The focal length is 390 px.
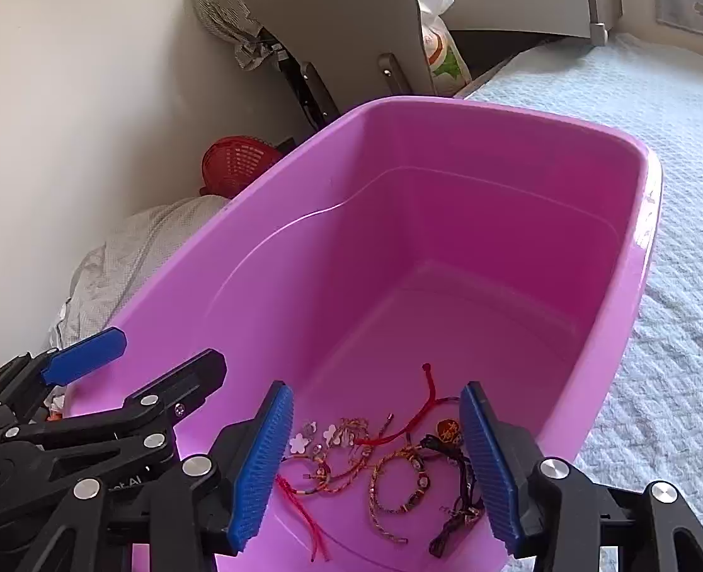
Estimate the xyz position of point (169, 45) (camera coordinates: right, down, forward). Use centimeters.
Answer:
(-56.2, -73.3, 91.7)

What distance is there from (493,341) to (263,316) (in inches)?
7.96

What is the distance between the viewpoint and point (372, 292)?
389mm

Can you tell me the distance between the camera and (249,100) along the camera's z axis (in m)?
1.170

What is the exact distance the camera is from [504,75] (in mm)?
678

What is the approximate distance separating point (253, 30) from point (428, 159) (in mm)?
922

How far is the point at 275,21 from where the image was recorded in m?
0.749

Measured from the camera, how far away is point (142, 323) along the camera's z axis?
233 mm

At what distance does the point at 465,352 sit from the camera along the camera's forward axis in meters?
0.333

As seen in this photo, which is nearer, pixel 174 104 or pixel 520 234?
pixel 520 234

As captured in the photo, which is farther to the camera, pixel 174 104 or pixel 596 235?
pixel 174 104

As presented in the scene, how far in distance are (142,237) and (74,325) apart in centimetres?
28.3

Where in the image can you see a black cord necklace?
[442, 541]

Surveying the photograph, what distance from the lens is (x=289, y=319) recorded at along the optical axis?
0.327 metres

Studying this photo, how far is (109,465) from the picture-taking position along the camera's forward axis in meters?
0.086

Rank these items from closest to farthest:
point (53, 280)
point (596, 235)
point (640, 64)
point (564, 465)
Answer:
point (564, 465), point (596, 235), point (640, 64), point (53, 280)

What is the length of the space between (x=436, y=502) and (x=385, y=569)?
0.221 ft

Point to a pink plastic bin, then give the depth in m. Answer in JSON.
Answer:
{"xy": [500, 202], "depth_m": 0.296}

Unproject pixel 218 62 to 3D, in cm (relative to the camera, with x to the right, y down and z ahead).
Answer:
(-43.1, -71.4, 103.8)
